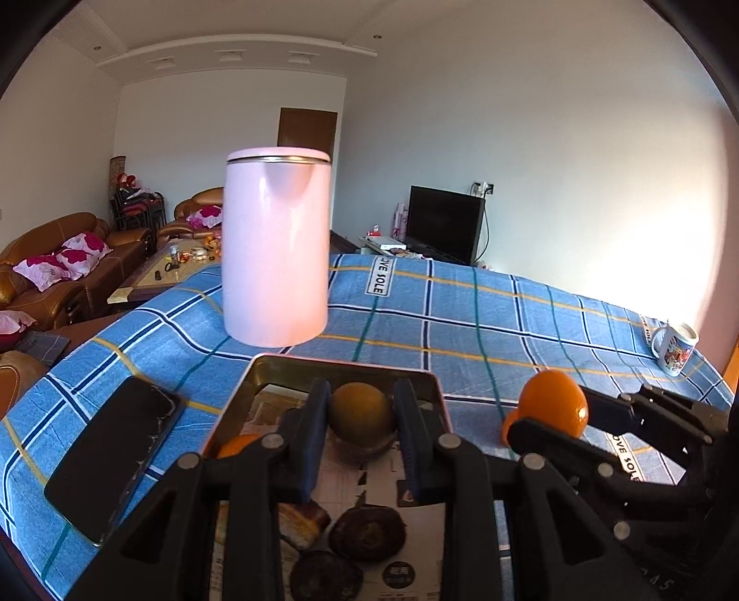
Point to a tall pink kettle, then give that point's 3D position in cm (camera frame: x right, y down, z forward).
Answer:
(275, 254), at (-8.6, -6.2, 27.2)

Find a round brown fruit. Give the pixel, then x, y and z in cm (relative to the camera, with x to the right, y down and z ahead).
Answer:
(360, 406), at (0.0, 3.4, 10.2)

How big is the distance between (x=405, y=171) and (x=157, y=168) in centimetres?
336.6

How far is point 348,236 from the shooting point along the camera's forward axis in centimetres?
382.7

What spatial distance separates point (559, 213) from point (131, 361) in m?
1.686

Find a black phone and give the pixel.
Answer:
[114,455]

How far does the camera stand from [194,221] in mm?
2733

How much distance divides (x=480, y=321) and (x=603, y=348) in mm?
265

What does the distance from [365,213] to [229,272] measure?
3209 mm

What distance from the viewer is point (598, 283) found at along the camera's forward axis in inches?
39.60

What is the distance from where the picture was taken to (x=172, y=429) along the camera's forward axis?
180 mm

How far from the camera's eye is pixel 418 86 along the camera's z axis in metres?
1.950

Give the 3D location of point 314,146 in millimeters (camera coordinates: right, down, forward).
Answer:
(-714, -2575, 3688)

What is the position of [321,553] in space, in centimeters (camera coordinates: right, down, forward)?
(-2.0, 12.0, 10.4)

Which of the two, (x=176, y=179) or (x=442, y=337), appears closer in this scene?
(x=442, y=337)

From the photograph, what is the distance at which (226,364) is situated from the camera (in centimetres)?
26.8

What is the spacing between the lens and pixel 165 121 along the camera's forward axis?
2502 millimetres

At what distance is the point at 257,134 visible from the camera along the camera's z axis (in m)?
3.240

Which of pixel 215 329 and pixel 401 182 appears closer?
pixel 215 329

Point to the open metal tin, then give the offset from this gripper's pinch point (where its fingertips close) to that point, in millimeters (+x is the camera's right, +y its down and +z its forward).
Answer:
(342,366), offset (-15, 5, 92)

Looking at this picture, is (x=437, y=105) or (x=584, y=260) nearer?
(x=584, y=260)

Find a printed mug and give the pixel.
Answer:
(674,346)
